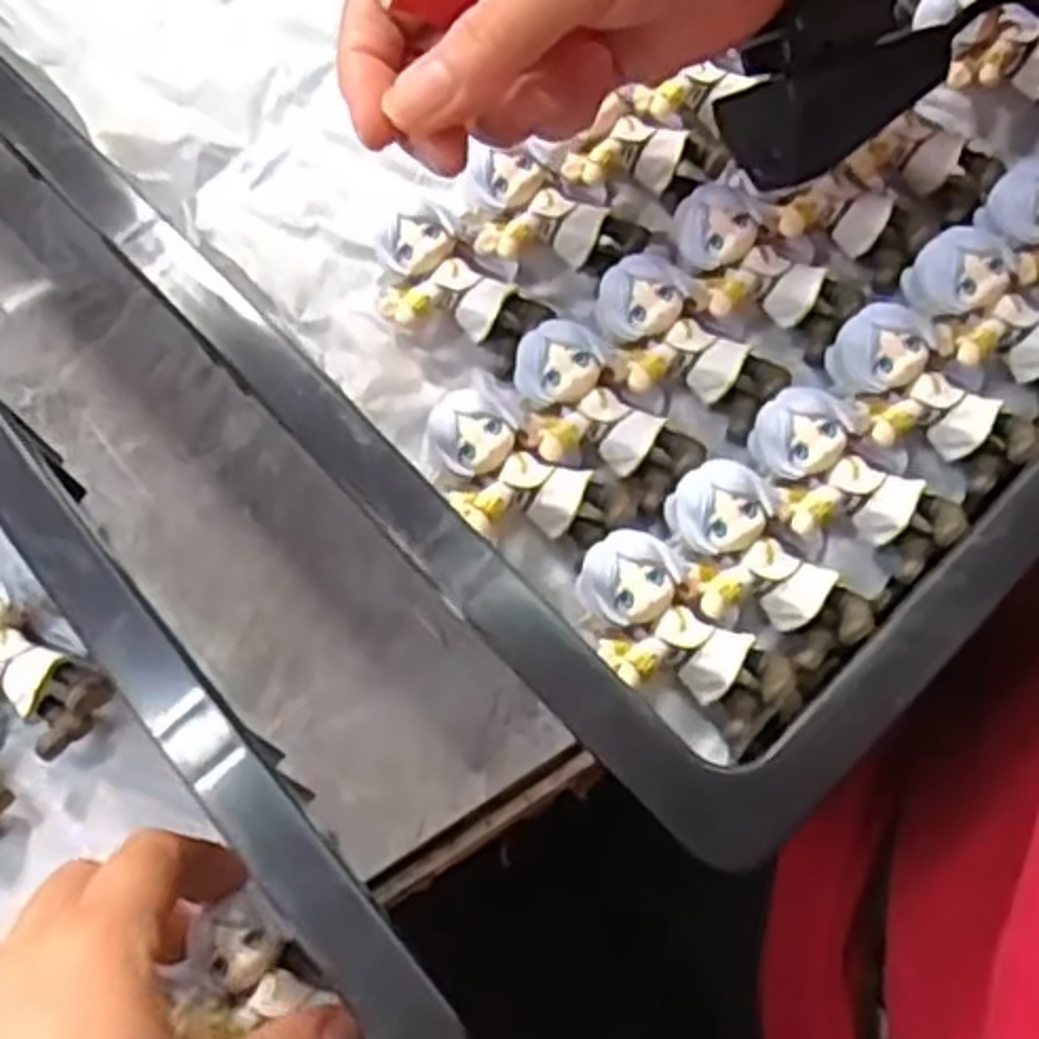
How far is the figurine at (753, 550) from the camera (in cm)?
33.4
